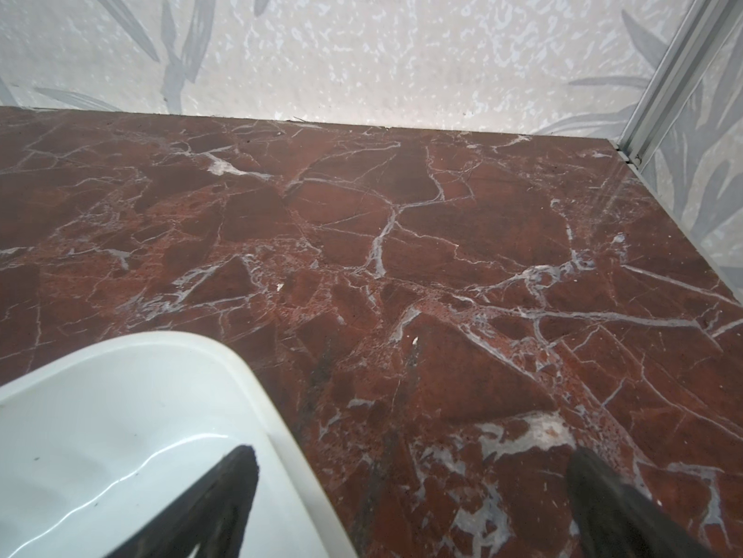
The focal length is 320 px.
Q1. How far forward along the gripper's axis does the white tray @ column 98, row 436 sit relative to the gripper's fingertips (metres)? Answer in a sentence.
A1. Along where the gripper points, the separation between its tips and the white tray @ column 98, row 436 is 0.033 metres.

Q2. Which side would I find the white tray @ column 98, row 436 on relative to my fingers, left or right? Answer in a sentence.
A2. Relative to my fingers, the white tray @ column 98, row 436 is on my left.

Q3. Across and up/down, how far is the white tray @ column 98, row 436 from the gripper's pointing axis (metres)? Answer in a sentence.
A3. To line the gripper up with the white tray @ column 98, row 436 in its own frame, it should move 0.133 metres left and 0.031 metres down.

